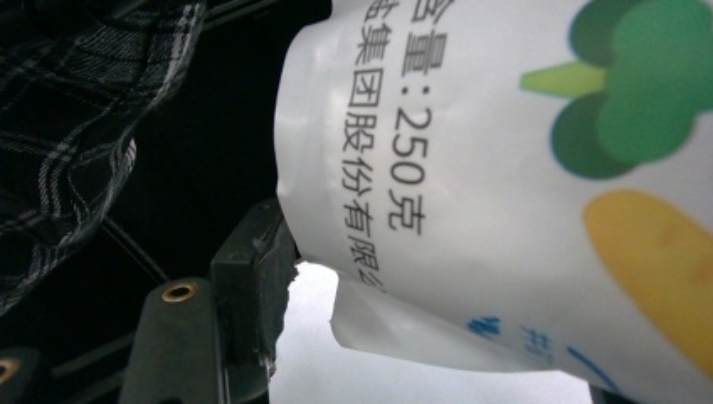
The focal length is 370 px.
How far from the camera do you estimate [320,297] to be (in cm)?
33.7

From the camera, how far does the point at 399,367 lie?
0.238 metres

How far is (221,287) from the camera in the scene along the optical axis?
7.8cm

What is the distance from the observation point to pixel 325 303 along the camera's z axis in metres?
0.326

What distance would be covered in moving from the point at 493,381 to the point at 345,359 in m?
0.102

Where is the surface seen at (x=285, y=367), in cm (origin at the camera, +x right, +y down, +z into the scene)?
(-5.4, 12.6, 27.7)

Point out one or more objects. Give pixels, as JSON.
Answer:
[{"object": "printed pouch", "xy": [505, 169]}]

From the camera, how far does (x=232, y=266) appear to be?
0.252 feet

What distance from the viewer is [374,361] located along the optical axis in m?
0.250

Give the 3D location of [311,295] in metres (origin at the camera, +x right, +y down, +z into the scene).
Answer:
(-0.041, 0.088, 0.344)

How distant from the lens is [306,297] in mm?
345

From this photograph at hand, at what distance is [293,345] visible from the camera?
0.293m
